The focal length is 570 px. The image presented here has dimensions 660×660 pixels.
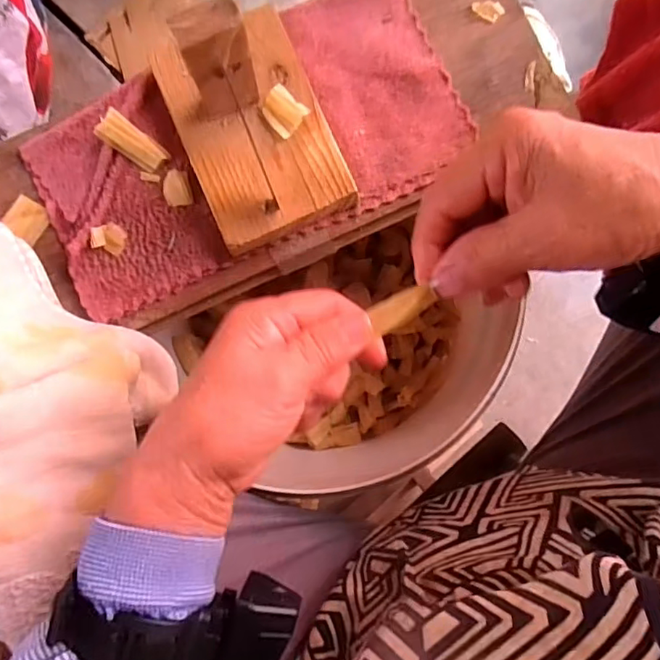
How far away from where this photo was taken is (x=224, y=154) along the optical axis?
14.32 inches

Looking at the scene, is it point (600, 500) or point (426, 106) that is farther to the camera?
point (426, 106)

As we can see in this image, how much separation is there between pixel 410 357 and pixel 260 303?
11.64 inches

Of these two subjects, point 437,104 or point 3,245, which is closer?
point 3,245

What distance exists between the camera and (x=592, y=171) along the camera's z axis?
0.704 ft

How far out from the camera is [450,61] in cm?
38.4

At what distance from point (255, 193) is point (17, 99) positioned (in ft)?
1.159

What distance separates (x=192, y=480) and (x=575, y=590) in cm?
15.6

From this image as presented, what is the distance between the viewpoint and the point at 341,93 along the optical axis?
0.379 meters

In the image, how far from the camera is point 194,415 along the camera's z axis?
0.779ft

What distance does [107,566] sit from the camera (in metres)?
0.237

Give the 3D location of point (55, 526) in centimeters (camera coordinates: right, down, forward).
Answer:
(-13.5, 9.7, 28.1)

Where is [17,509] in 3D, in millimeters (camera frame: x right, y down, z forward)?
(-148, 85, 269)

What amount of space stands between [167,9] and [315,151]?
49.4 cm

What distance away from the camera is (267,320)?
0.863ft

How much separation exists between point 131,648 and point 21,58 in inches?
20.76

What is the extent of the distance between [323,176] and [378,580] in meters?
0.247

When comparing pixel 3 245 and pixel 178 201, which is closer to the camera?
pixel 3 245

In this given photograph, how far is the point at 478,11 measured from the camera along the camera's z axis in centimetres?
38.4

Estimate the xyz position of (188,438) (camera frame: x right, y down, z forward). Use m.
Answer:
(-0.059, 0.045, 0.238)

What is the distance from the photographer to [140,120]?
1.252 ft
